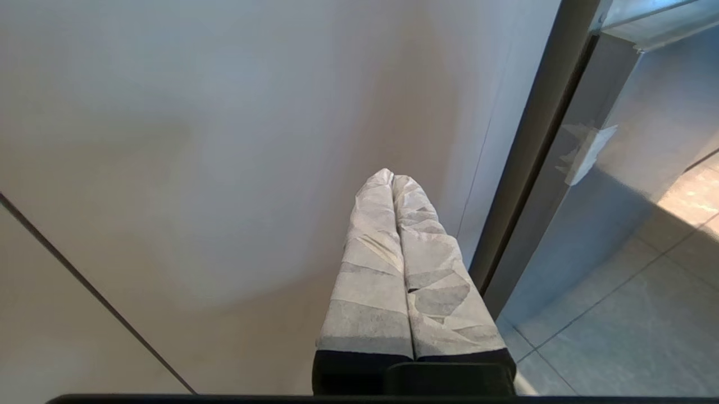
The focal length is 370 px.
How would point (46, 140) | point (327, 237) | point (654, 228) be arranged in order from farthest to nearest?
point (654, 228) > point (327, 237) > point (46, 140)

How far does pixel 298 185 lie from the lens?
36.9 cm

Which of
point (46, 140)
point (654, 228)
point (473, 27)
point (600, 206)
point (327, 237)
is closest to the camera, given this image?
point (46, 140)

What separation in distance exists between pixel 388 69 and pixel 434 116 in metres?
0.10

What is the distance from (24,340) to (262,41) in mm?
327

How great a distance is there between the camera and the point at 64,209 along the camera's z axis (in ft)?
0.86

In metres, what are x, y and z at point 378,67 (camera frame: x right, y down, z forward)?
(0.017, -0.125, 0.330)

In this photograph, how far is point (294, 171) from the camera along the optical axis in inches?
13.97

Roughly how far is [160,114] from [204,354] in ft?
1.14

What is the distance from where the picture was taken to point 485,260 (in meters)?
0.79

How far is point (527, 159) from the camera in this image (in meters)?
0.58

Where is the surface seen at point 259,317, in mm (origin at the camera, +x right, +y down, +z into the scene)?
(-134, 150, 486)

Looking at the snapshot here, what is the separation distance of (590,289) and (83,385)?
123.4 centimetres

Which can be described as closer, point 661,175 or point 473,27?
point 473,27

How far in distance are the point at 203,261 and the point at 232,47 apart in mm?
213

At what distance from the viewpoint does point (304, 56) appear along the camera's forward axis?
286 millimetres

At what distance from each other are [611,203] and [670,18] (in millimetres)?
369

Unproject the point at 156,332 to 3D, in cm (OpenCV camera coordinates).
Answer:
(-22.4, 14.1, 39.9)

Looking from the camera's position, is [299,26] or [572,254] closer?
[299,26]

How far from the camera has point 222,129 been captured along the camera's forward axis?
0.29 metres

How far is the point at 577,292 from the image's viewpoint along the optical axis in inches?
43.35

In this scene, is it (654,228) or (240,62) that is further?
(654,228)

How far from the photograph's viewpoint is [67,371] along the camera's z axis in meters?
0.36
